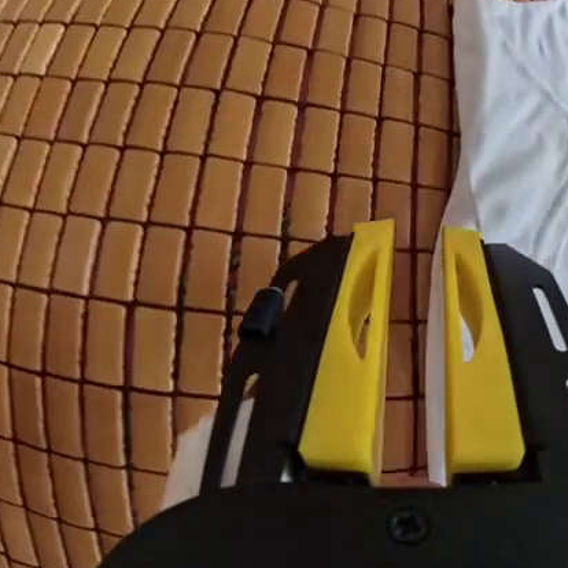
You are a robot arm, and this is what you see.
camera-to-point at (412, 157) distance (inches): 9.3
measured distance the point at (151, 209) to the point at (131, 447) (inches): 5.2
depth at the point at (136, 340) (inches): 8.5
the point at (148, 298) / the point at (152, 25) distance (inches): 7.2
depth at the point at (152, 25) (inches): 9.2
